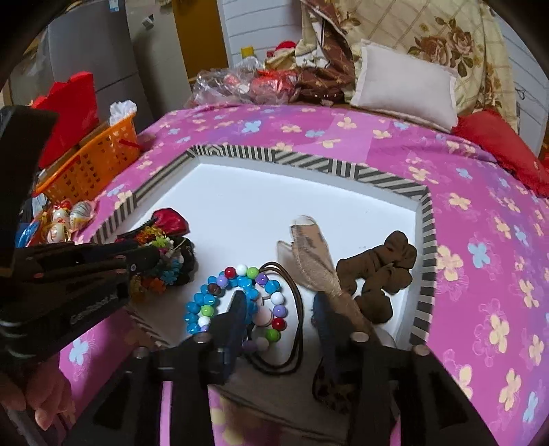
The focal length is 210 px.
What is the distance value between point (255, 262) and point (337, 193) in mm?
121

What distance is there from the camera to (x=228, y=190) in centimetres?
25.5

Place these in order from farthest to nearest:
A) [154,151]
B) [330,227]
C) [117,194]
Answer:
[154,151] → [117,194] → [330,227]

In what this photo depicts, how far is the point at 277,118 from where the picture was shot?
17.26 inches

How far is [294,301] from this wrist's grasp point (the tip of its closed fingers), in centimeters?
3.0

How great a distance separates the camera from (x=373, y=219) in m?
0.198

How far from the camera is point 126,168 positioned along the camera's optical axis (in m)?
0.403

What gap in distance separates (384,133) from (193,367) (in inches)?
17.60

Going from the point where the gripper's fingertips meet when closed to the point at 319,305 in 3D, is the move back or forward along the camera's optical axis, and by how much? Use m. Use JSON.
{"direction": "back", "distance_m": 0.023}

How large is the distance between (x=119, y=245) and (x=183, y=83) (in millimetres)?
1451

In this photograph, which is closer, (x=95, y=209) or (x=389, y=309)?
(x=389, y=309)

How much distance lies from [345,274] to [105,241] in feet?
0.904

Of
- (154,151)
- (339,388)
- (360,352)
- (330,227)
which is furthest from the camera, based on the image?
(154,151)

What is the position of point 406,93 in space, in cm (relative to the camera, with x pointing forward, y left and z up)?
(48.3, -44.7, 51.4)

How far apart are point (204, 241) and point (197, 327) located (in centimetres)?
9.3

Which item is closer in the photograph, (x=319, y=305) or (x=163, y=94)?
(x=319, y=305)

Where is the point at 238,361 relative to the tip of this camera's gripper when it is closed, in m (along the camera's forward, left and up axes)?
(0.000, 0.027, -0.045)

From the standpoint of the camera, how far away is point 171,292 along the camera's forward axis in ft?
0.562

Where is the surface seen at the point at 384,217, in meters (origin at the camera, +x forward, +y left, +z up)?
(0.198, -0.112, 0.027)

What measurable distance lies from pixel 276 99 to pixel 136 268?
0.694 m

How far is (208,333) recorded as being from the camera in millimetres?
79

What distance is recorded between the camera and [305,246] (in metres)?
0.147

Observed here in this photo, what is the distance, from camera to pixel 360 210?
0.207 meters

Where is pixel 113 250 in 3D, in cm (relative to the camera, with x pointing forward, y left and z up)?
(12.8, 12.6, -0.5)

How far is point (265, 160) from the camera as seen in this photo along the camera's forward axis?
0.254 m

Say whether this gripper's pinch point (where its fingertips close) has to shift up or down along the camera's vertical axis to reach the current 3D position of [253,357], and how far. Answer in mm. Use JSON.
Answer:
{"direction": "down", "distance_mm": 41}
